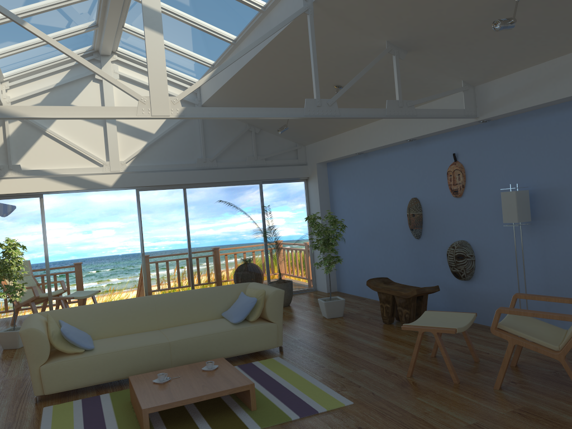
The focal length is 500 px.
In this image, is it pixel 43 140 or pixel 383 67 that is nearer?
pixel 383 67

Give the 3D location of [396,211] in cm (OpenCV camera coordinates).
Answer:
(151, -4, 678)

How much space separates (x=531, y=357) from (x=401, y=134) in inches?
120

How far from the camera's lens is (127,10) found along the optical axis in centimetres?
606

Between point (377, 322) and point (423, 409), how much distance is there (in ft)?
8.64

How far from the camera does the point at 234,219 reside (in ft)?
26.7

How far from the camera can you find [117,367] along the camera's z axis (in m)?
4.38

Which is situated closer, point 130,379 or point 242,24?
point 130,379

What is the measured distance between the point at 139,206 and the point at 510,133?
5.20 m

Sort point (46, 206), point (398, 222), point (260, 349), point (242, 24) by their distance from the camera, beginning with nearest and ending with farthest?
point (260, 349) < point (242, 24) < point (398, 222) < point (46, 206)

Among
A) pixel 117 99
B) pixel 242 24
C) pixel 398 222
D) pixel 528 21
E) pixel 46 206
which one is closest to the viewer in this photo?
pixel 528 21

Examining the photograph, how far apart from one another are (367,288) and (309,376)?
11.5 ft

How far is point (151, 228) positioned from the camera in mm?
7611

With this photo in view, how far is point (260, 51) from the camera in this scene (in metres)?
5.55

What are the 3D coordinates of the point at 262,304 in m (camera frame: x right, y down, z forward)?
(-0.23, 0.91, 5.02)

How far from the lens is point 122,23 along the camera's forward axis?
252 inches

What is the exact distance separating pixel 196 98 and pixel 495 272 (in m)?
5.20

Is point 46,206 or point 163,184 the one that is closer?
point 163,184

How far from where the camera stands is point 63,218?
13117mm

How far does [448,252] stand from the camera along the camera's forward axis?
18.6 feet

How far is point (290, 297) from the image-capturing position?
24.6 ft

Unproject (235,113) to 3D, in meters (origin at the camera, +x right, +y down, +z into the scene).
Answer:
(-0.41, -0.82, 4.03)

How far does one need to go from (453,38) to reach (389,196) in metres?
2.86
